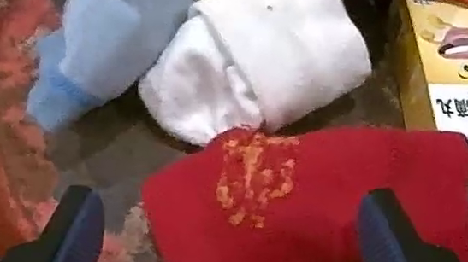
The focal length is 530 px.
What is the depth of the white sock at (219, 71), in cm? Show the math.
True span ≈ 8.4 cm
Endpoints: (142, 101), (351, 21)
Span in the image = √((351 - 142)² + (101 - 21)²) = 224 px
Distance from the camera = focal length · true span / span in the image = 530 · 8.4 / 224 = 19.9 cm
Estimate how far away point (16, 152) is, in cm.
20.1
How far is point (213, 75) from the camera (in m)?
0.186
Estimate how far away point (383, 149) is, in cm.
15.2
